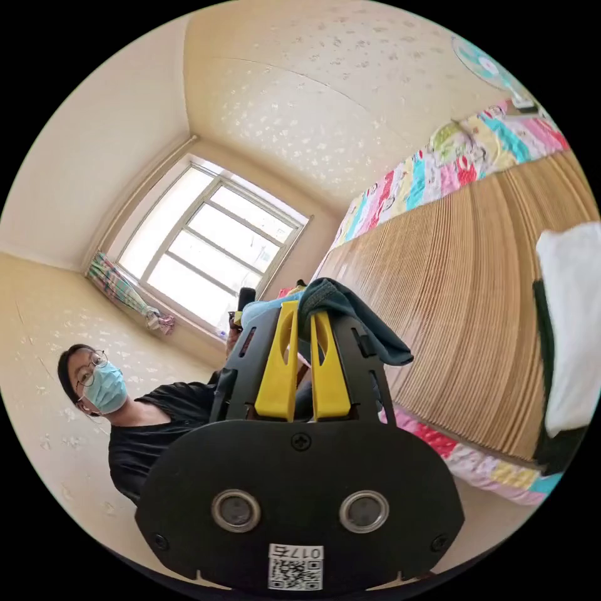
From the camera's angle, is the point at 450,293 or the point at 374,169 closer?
the point at 450,293

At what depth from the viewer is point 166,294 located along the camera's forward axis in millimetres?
1780

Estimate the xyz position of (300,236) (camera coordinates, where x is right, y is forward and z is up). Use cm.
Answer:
(-2.1, 209.9, 88.6)

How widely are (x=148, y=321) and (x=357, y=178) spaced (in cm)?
265.6

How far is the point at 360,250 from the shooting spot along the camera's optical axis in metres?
1.074

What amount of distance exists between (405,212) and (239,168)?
2.231m

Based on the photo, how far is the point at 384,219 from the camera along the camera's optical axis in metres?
0.984

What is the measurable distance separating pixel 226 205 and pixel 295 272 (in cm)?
136.6

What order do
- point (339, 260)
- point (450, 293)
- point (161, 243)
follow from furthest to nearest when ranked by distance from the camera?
point (161, 243) → point (339, 260) → point (450, 293)

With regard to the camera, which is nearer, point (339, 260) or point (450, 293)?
point (450, 293)

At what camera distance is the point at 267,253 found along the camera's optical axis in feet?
7.227

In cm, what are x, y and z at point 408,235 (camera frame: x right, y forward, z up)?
(49.8, 70.1, 33.6)

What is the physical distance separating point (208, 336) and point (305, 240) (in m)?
1.623

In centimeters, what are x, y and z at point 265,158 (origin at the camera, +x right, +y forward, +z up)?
(-47.5, 173.9, 189.7)

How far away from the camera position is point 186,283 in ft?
6.129

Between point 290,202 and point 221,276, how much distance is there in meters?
1.294

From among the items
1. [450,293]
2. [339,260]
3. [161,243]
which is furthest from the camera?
[161,243]

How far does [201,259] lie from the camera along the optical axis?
193.6cm

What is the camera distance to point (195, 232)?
6.200 ft

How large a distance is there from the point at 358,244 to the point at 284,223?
1.507 metres

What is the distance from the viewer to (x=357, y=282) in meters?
0.913

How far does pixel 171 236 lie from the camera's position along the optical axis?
5.878ft

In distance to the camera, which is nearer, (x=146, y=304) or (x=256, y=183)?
(x=146, y=304)
